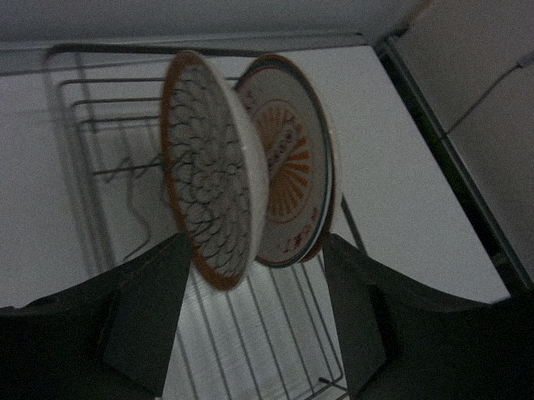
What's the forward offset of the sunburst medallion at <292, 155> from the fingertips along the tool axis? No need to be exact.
144 millimetres
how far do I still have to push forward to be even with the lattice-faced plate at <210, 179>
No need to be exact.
133 millimetres
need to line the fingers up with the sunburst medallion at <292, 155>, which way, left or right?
right
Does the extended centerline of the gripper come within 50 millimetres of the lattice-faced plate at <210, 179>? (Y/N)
N
